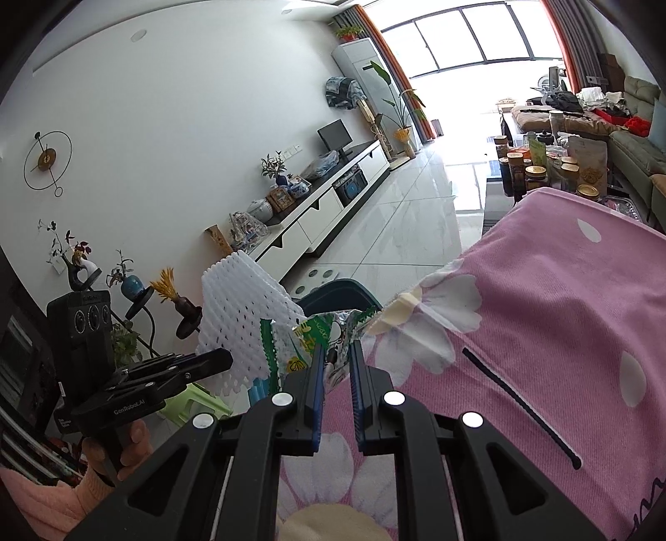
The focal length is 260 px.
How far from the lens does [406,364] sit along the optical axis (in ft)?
0.558

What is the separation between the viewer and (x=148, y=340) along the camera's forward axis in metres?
1.230

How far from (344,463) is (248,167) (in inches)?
78.54

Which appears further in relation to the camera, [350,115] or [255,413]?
[350,115]

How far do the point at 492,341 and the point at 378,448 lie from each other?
128 millimetres

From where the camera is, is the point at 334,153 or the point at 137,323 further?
the point at 334,153

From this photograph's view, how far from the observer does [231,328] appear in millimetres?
205

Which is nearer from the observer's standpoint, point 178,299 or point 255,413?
point 255,413

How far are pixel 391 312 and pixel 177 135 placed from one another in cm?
186.7

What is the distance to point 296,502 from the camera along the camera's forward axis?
0.124 meters

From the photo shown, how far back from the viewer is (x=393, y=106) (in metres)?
2.419

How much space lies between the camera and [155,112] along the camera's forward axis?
1.094 meters

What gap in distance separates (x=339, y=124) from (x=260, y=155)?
1.056 m

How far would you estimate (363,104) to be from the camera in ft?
7.650

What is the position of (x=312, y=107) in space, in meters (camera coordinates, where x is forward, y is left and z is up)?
(2.117, 0.231, 1.825)

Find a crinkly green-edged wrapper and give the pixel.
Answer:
(308, 337)

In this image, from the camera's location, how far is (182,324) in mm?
1308

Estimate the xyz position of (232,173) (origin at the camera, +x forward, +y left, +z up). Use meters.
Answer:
(1.619, 0.746, 0.831)
